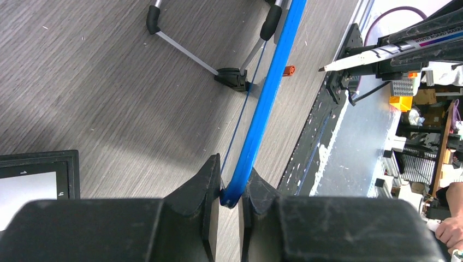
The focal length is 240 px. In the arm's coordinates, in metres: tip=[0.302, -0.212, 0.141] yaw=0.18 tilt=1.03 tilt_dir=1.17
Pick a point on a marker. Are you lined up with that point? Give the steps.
Marker: pixel (380, 54)
Going straight down, the gripper lands at: (146, 143)
Gap right in the image ~ 0.107 m
Gap up in the image ~ 0.074 m
Image right, in the arm's axes = (cos(yaw), sin(yaw)) = (cos(0.18), sin(0.18)) = (0.984, 0.179)
Image up, in the arm's axes = (-sin(yaw), cos(yaw)) = (-0.179, 0.984)
Move = gap right * image right + gap up * image up = 0.107 * (0.984, 0.179) + 0.074 * (-0.179, 0.984) = (0.092, 0.092) m
New position = tip + move = (0.302, -0.212) + (0.092, 0.092) = (0.394, -0.120) m
Distance to move = sqrt(0.092**2 + 0.092**2) = 0.130 m
Lined up (within 0.02 m)? 0.130 >= 0.02, so no
